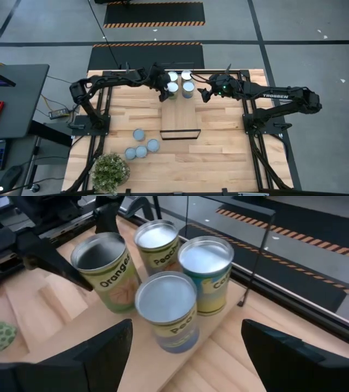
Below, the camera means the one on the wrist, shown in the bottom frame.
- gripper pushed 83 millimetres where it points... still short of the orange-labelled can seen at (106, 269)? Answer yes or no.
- yes
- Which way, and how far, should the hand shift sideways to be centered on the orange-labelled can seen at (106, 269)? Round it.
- Estimate: 9 centimetres left.
